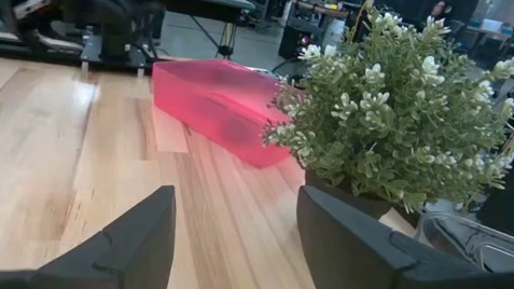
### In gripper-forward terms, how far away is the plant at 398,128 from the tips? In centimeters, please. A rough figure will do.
13 cm

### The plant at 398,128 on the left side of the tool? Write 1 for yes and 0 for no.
0

